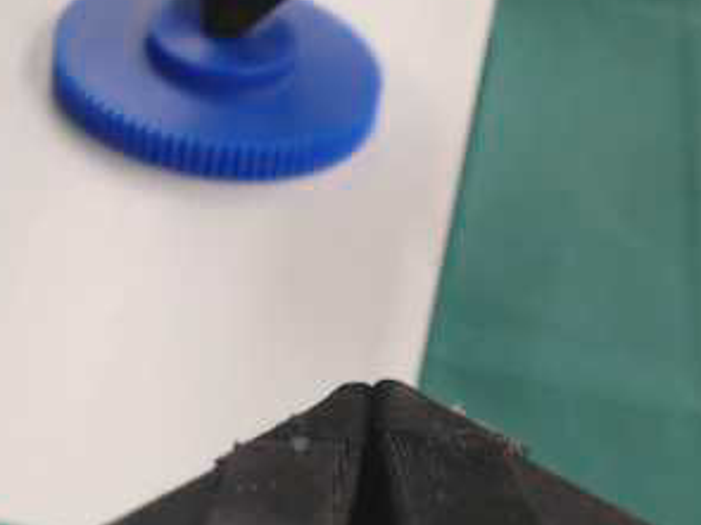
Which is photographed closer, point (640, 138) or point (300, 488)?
point (300, 488)

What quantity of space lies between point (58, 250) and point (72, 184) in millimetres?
37

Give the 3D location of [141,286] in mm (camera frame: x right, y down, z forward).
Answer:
(-65, 7, 467)

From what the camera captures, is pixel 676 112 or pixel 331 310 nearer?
pixel 331 310

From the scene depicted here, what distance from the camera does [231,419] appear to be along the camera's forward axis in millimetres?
428

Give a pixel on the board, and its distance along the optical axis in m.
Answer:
[43, 307], 0.451 m

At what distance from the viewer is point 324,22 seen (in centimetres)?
58.7

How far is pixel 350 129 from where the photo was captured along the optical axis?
0.538m

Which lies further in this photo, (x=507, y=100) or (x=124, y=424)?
(x=507, y=100)

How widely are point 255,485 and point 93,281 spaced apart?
359 millimetres

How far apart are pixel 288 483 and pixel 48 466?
298mm

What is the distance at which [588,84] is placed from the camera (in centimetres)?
62.4

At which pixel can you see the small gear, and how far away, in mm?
(217, 74), 529 mm

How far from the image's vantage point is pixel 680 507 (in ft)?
1.431

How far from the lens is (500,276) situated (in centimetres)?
50.9

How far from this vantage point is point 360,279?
19.36 inches

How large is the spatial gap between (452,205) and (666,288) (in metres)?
0.080

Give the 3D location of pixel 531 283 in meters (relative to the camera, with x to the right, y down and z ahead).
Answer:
(0.060, 0.007, 0.508)

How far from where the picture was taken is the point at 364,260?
19.72 inches
